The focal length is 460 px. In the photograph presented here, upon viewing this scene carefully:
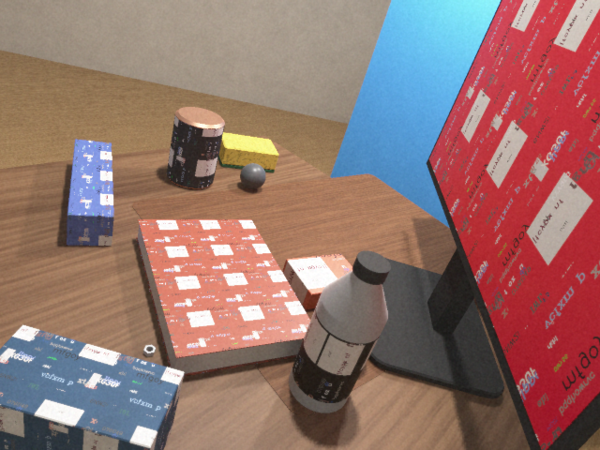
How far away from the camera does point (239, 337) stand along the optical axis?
1.487ft

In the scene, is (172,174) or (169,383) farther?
(172,174)

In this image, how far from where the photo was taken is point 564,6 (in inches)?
18.18

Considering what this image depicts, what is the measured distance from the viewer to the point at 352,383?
430mm

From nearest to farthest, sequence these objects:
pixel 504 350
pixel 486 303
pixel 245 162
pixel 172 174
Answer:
pixel 504 350 → pixel 486 303 → pixel 172 174 → pixel 245 162

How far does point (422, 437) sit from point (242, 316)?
214 millimetres

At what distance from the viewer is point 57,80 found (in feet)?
8.258

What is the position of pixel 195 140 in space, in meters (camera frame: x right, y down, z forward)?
(-0.153, -0.124, 0.676)

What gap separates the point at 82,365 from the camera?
0.328m

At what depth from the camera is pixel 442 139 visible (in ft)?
2.409

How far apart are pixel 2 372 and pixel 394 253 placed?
54.9cm

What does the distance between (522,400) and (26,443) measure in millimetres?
352

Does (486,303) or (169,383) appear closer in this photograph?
(169,383)

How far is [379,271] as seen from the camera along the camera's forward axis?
374 mm

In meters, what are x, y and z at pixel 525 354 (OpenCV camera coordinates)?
(0.178, 0.102, 0.359)

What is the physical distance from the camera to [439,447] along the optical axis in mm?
442

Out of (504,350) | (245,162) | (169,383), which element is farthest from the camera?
(245,162)

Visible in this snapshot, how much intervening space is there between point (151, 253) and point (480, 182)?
39.1 centimetres

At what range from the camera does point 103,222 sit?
21.15 inches

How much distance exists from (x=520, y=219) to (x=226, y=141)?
1.769ft

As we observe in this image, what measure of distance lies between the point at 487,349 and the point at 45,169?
64.8 centimetres

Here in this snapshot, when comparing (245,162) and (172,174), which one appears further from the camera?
(245,162)

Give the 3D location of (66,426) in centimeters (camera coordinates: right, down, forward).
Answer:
(-14.7, 12.6, 29.1)
